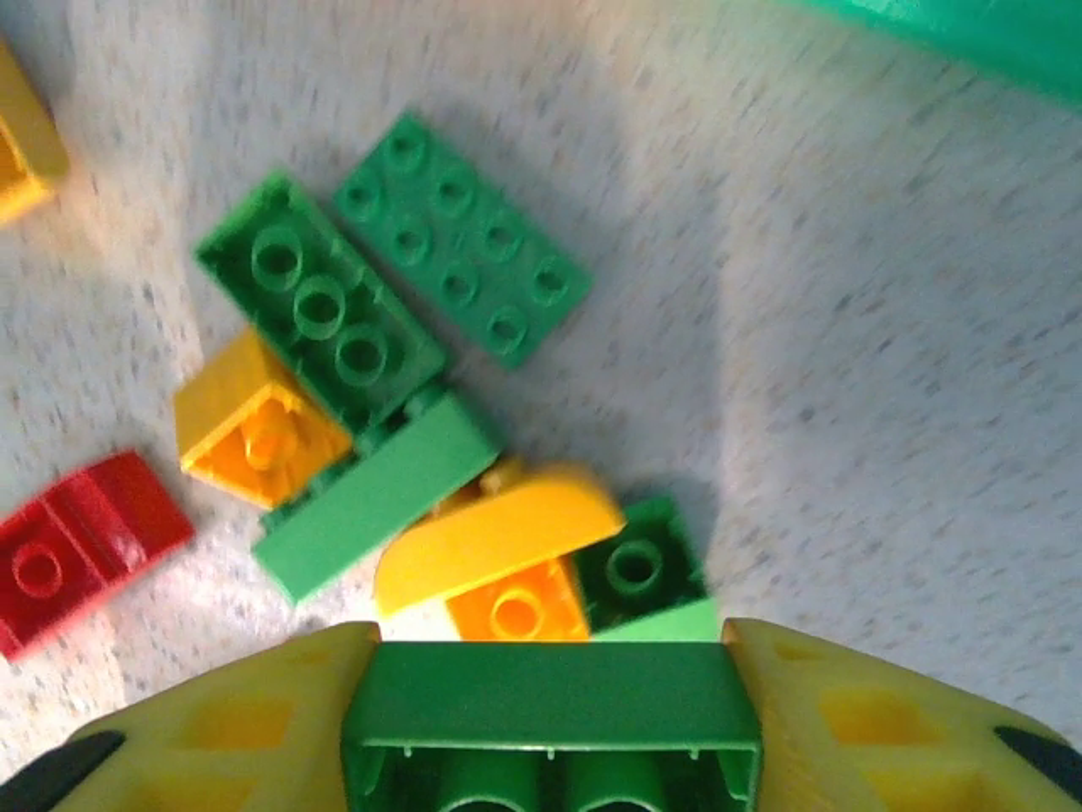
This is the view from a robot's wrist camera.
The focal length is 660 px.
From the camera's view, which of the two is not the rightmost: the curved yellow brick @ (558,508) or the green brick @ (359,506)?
the green brick
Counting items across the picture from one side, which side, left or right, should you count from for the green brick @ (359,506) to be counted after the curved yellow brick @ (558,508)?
right
